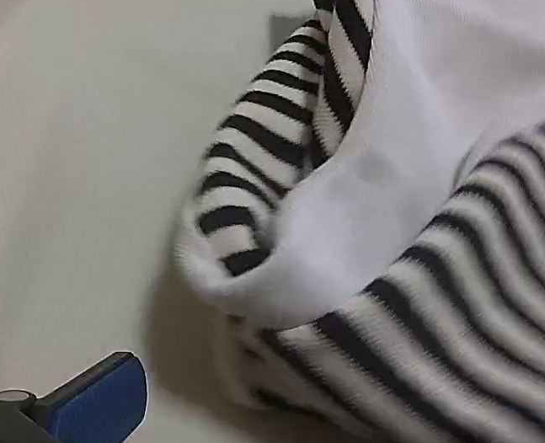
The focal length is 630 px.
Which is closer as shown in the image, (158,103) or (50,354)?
(50,354)

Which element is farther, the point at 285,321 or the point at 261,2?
the point at 261,2

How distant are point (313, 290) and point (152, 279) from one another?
77mm

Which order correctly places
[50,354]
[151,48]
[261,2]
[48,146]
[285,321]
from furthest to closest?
[261,2] → [151,48] → [48,146] → [50,354] → [285,321]

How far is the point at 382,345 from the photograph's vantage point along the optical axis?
0.17 metres

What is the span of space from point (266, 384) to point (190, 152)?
0.352 ft

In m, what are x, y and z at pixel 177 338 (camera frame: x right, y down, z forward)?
(-0.033, 0.040, 0.211)

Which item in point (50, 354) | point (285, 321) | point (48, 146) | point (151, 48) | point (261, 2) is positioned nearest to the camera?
point (285, 321)

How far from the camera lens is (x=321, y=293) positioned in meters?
0.17

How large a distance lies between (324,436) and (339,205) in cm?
8.5

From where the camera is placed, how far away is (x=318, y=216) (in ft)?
0.56

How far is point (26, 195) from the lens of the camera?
0.714ft

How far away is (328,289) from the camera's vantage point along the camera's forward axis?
0.17 meters

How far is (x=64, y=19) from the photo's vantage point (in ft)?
0.89

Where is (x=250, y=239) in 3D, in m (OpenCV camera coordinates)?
(-0.006, 0.005, 0.174)

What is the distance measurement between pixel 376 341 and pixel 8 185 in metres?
0.14

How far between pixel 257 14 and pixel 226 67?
0.05 meters

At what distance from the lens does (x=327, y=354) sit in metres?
0.17

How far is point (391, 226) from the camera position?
0.18 meters

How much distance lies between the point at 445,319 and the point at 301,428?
6.8 cm

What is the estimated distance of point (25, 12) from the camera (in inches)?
10.40

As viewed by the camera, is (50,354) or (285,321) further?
(50,354)

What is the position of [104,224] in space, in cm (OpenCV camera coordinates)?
(-6.2, 0.1, 22.4)
